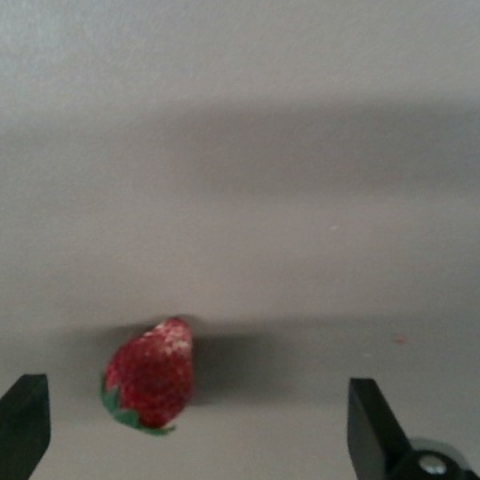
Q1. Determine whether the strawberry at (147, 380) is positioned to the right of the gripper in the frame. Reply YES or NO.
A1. NO.

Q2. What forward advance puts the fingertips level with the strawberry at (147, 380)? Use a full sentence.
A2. Depth-wise, along the approach, the strawberry at (147, 380) lies in front of the fingers by 0.6cm.

